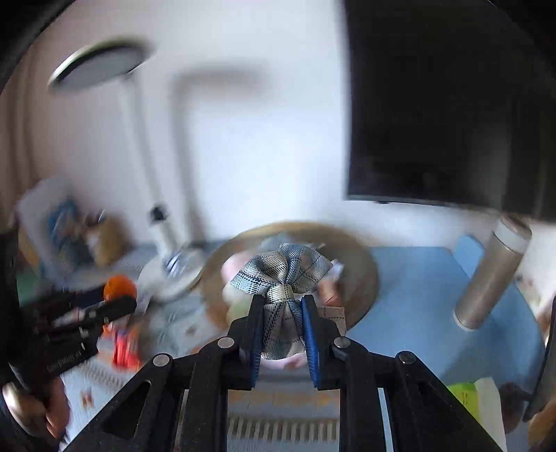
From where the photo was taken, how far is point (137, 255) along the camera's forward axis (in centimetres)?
45.8

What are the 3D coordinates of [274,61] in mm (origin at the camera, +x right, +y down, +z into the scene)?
(-13, -328, 281)

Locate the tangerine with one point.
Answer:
(119, 286)

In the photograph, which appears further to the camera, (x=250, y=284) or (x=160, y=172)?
(x=160, y=172)

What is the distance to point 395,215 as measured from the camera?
1.416 ft

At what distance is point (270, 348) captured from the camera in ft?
0.348

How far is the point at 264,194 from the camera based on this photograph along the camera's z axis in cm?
43.1

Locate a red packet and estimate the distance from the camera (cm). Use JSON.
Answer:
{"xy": [125, 344], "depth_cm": 22.6}

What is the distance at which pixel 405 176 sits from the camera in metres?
0.286

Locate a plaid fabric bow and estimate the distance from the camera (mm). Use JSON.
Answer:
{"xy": [282, 274], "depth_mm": 128}

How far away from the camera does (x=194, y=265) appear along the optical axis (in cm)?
39.2

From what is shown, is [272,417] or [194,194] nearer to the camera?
[272,417]

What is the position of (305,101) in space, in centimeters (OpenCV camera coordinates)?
(4.4, -25.8, 32.4)

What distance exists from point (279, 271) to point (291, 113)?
1.083 ft

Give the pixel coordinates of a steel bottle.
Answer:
(493, 274)

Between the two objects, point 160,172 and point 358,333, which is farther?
point 160,172

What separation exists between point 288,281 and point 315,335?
48 mm

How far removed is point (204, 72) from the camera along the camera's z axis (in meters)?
0.292

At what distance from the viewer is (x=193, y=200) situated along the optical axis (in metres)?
0.444

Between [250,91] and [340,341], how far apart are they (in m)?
0.407

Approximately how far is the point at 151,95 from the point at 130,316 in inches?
17.30
